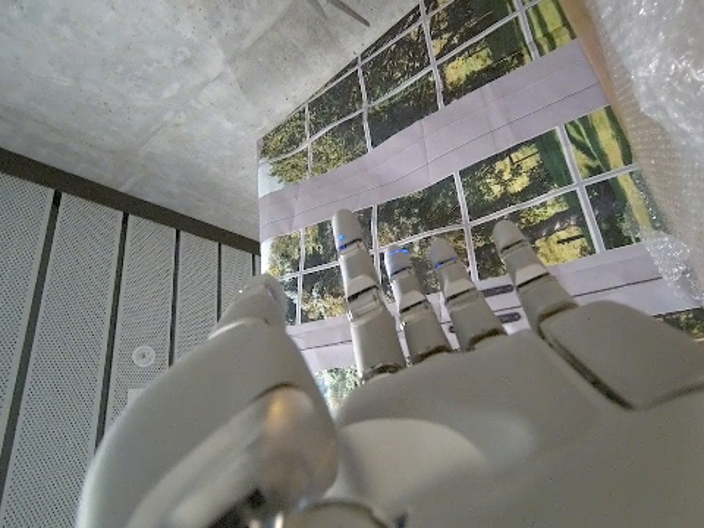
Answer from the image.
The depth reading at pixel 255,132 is 1.2 m.
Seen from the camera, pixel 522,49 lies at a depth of 0.6 m.
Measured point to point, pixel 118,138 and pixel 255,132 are 0.4 m apart.
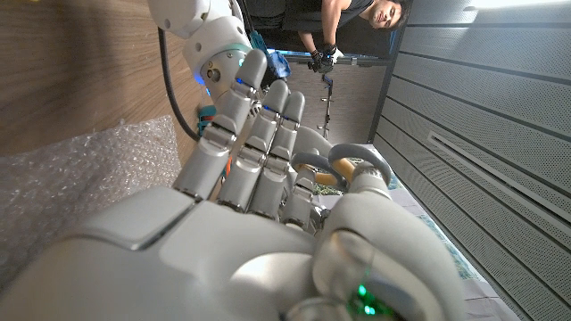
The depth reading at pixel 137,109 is 0.3 m.
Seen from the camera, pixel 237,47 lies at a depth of 0.2 m.
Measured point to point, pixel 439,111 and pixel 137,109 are 1.9 m apart.
